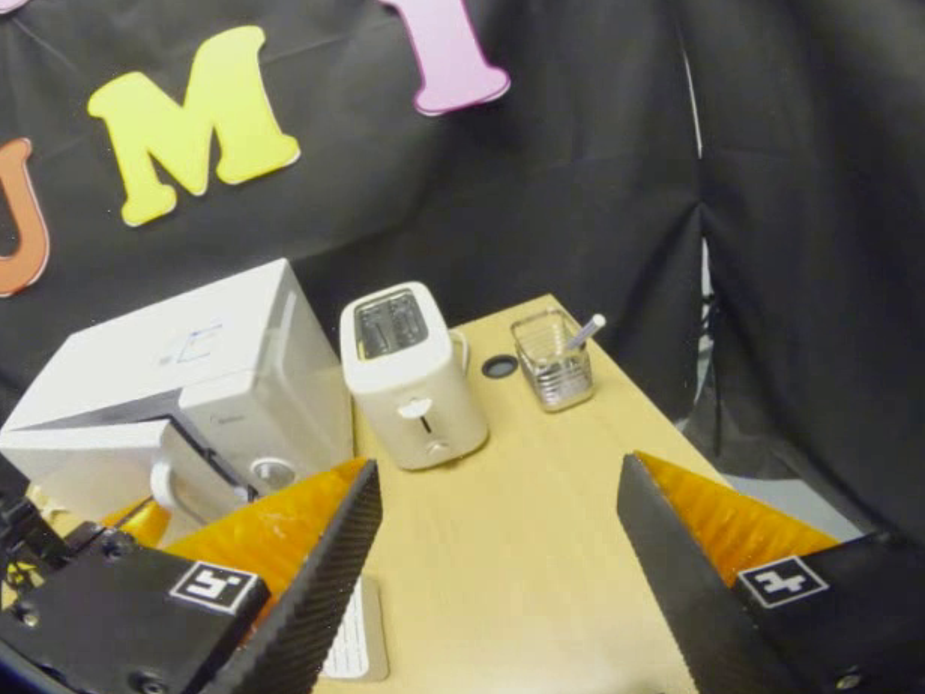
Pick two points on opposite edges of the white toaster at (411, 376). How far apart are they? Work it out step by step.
Physical span ≈ 12.5 cm
Endpoints: (353, 396), (464, 359)
Span in the image = sqrt((464 - 353)^2 + (396 - 359)^2) = 117 px
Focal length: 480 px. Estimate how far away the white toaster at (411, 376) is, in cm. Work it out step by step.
Depth = focal length * physical span / span in the image = 480 * 12.5 / 117 = 51.3 cm
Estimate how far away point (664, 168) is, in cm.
92.1
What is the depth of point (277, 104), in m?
0.719
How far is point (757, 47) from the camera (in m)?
0.627
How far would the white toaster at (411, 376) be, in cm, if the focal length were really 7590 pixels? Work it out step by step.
Depth = focal length * physical span / span in the image = 7590 * 12.5 / 117 = 810.9 cm
